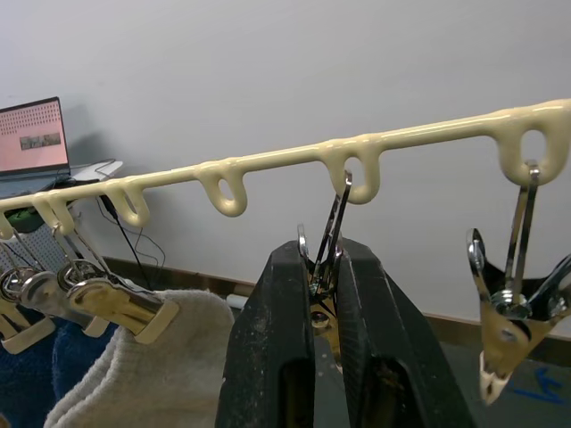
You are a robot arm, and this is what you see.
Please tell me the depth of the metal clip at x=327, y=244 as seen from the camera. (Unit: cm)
approximately 10.2 cm
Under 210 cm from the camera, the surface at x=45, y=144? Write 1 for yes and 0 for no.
1
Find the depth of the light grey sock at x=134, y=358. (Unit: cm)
approximately 11.3 cm
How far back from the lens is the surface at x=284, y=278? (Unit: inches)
approximately 3.0 in
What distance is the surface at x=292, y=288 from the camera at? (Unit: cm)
approximately 7.4 cm
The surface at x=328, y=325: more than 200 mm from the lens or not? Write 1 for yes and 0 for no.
0
